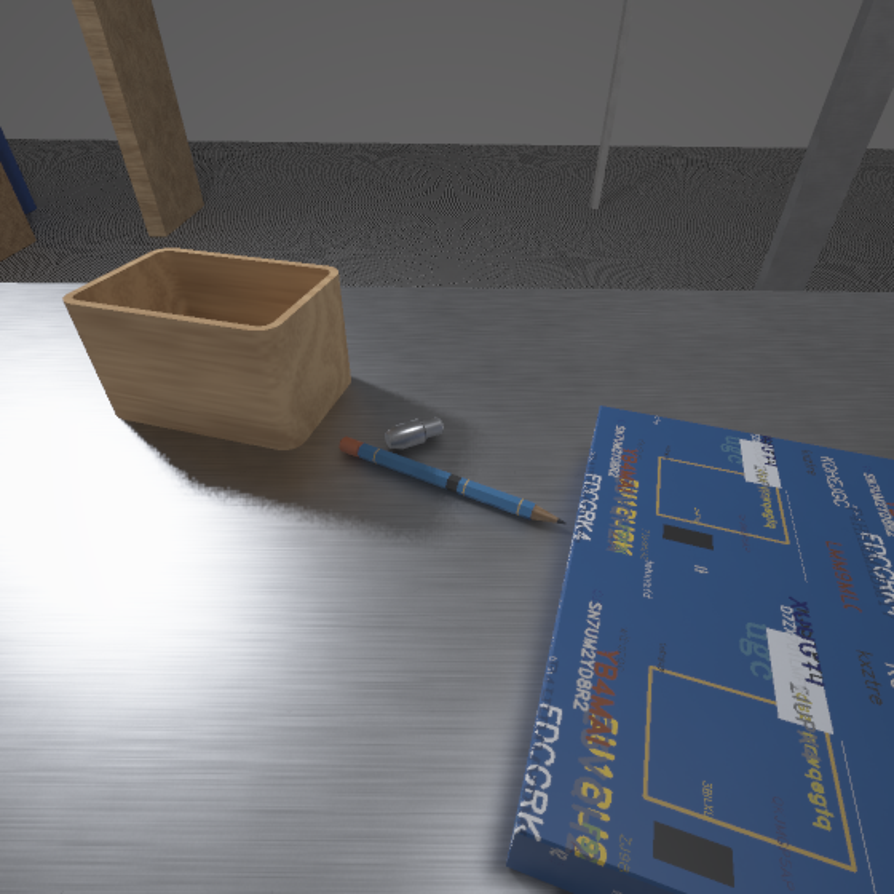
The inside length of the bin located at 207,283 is 12.6 cm.
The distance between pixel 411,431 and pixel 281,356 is 8.4 cm.
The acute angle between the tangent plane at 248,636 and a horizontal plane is 0°.
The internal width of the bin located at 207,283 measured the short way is 8.3 cm.
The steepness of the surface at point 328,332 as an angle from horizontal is 90°.
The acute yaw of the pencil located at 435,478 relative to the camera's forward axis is 63°.
